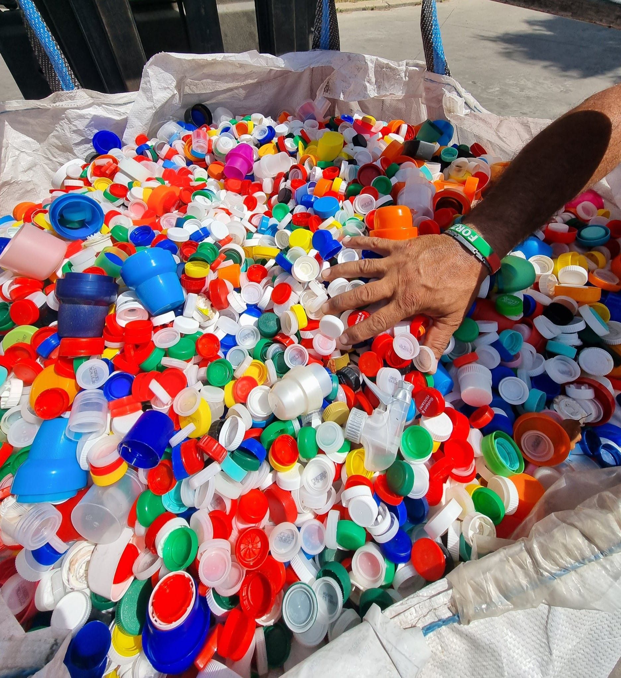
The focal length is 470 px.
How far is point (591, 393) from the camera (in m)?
0.458
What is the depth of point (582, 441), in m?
0.449
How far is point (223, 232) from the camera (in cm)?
56.9
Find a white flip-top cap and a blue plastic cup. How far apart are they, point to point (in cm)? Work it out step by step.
White flip-top cap: at (108, 567), depth: about 37.4 cm
Blue plastic cup: at (50, 467), depth: about 38.8 cm
Difference in the image plane: about 9.4 cm
Depth difference = 38.8 - 37.4 = 1.4 cm
Distance = sqrt(difference in the image plane^2 + depth difference^2) = sqrt(9.4^2 + 1.4^2) = 9.5 cm
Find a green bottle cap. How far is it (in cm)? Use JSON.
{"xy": [134, 607], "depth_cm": 36.2}
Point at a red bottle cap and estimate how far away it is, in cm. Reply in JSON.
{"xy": [172, 598], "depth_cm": 34.5}
